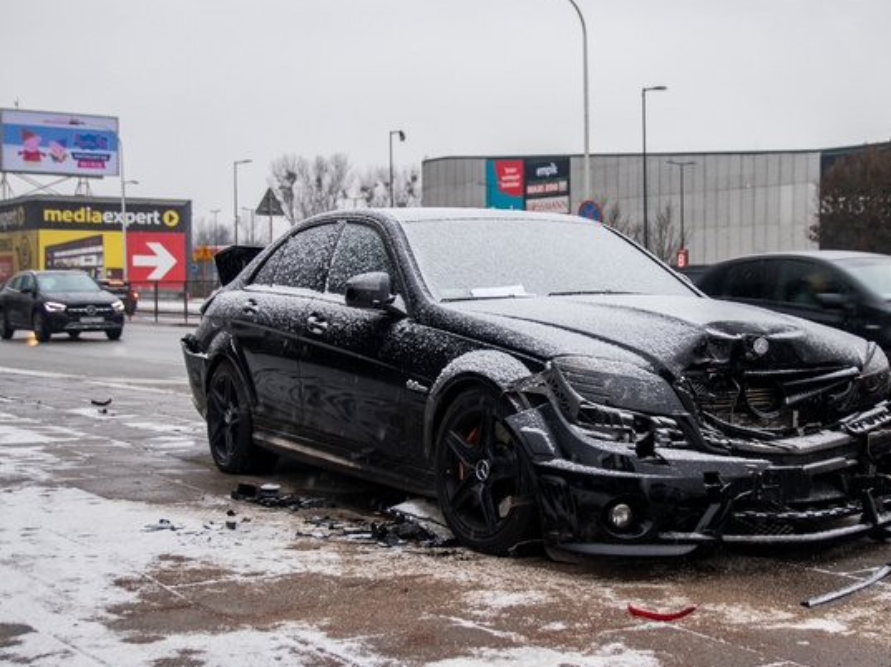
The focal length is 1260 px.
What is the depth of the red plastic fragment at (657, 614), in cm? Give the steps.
Edge pixels: (626, 608), (696, 610)
Physical size ~ 24.4 cm
Size in the image = sqrt((696 - 626)**2 + (610 - 608)**2) = 70 px
Distance = focal length * physical size / size in the image = 1260 * 24.4 / 70 = 439.2 cm
